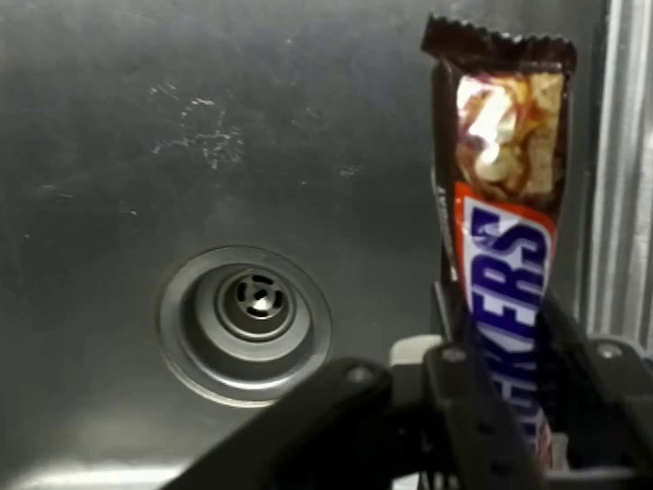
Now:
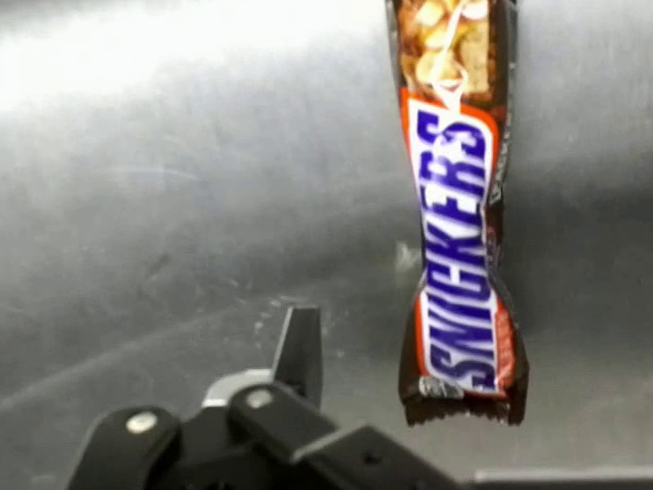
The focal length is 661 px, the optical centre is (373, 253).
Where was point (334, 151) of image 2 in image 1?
[234, 21]
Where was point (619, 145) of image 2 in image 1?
[379, 42]
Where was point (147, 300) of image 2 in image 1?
[122, 88]
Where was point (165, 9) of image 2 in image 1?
out of view
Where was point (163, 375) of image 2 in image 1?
[126, 133]
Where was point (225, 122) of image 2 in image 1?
out of view
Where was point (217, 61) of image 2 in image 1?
out of view
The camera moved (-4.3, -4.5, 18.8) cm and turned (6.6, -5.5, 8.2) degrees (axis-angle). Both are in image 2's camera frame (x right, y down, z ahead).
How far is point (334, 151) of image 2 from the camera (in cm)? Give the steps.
In image 1: (234, 21)
Lens distortion: small
Without the rotation = (234, 21) rotated by (-6.6, 5.5, -8.2) degrees = (278, 123)
Shift in x = 278 - 334 = -56 px
Pixels from centre = 278 - 373 = -95 px
Depth = (focal length × move right - pixels from centre × move ahead) / shift = (661 × (-4.3) - (-95) × 18.8) / (-56) = (-2842.3 - (-1786)) / (-56) = -1056.3 / (-56) = 18.9 cm
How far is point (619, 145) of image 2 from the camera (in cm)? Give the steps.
In image 1: (379, 42)
Lens distortion: small
Without the rotation = (379, 42) rotated by (-6.6, 5.5, -8.2) degrees = (417, 119)
Shift in x = 417 - 619 = -202 px
Pixels from centre = 417 - 373 = 44 px
Depth = (focal length × move right - pixels from centre × move ahead) / shift = (661 × (-4.3) - 44 × 18.8) / (-202) = (-2842.3 - 827.2) / (-202) = -3669.5 / (-202) = 18.2 cm
